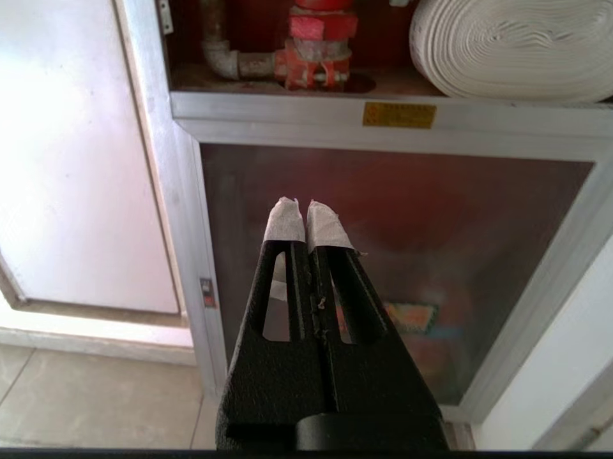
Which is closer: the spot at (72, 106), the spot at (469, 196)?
the spot at (469, 196)
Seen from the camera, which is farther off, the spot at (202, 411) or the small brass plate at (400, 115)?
the spot at (202, 411)
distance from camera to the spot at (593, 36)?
about 53.0 cm
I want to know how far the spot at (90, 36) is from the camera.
about 72.2 cm
